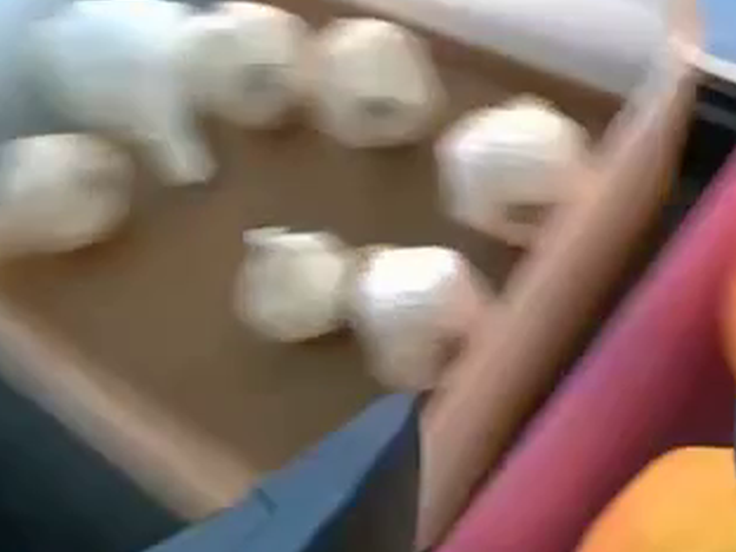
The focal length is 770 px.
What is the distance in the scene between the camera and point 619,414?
183 millimetres

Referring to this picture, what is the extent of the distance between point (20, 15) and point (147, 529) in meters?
0.203

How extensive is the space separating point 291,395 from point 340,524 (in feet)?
0.636

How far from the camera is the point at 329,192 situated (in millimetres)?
300

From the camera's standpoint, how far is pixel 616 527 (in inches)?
6.42

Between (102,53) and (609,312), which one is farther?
(102,53)

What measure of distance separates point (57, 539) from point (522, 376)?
16.2cm

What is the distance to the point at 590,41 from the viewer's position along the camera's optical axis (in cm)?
24.8

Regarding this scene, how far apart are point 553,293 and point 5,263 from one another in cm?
23.6

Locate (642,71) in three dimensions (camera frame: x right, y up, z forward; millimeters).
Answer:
(90, 67, 241)

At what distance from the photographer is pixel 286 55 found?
300 mm

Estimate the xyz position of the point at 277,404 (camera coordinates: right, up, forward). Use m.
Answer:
(-0.028, -0.043, 0.263)

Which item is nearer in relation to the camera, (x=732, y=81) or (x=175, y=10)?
(x=732, y=81)

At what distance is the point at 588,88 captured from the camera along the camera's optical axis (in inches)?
10.50

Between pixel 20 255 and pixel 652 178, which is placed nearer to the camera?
pixel 652 178

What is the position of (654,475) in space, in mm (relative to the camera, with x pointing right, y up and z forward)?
(66, -46, 167)

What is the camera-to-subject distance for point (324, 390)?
0.849 ft

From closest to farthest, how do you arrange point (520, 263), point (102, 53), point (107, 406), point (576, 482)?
point (576, 482) < point (107, 406) < point (520, 263) < point (102, 53)

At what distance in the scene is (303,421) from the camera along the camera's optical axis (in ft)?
0.842

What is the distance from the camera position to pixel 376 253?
268 mm

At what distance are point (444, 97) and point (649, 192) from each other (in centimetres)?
9.8

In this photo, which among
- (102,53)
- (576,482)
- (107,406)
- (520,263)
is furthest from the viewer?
(102,53)

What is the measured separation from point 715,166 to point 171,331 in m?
0.201
